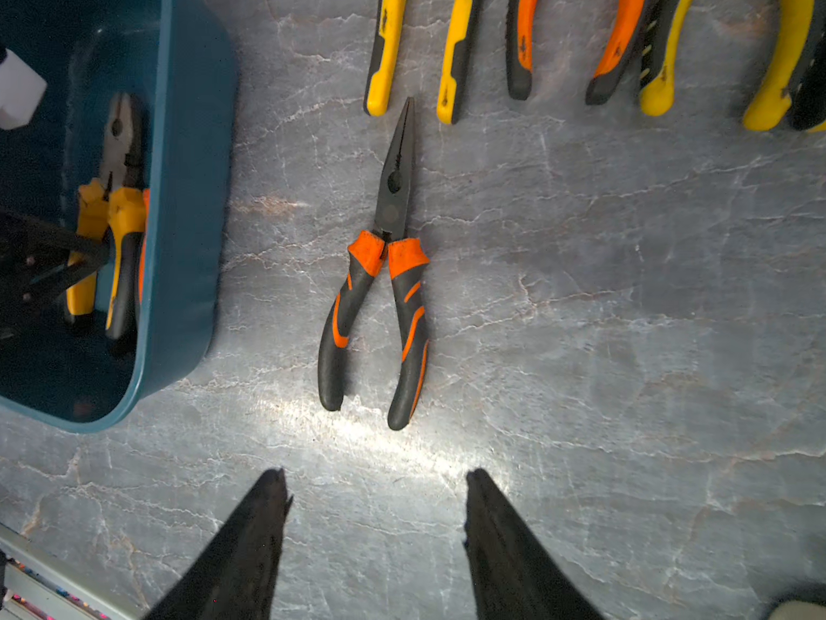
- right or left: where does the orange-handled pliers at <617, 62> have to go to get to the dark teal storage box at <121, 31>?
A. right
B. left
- B
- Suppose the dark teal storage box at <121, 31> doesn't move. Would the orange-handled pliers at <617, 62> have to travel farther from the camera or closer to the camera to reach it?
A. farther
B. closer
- A
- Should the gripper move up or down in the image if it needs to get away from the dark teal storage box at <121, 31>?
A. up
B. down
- B
